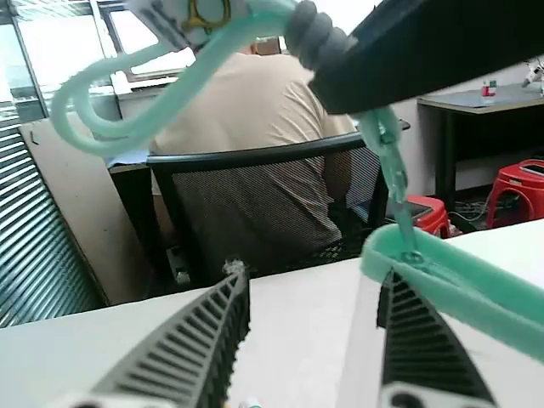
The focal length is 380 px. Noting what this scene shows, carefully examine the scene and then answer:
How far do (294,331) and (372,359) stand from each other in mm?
102

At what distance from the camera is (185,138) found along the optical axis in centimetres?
90.6

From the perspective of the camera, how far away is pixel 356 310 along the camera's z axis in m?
0.483

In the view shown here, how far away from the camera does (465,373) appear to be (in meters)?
0.082

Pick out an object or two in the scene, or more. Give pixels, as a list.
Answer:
- mint-green fabric pouch (462, 286)

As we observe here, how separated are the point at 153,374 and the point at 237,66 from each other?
0.887 meters

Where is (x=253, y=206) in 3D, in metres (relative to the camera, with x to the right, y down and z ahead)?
(-0.038, -0.002, 0.760)

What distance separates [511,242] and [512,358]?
232 millimetres

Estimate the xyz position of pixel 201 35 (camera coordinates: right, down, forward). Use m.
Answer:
(-0.020, -0.047, 0.105)

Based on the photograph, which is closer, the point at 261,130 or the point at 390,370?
the point at 390,370

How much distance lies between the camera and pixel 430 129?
238.7 centimetres

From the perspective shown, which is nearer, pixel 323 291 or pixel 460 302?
pixel 460 302

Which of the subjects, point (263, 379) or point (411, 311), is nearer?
point (411, 311)

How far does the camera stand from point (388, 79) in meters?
0.084

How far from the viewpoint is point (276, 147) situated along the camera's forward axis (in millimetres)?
683

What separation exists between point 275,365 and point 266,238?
1.285 ft

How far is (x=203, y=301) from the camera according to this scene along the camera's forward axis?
11.2 cm

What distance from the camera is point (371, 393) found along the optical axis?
369 mm
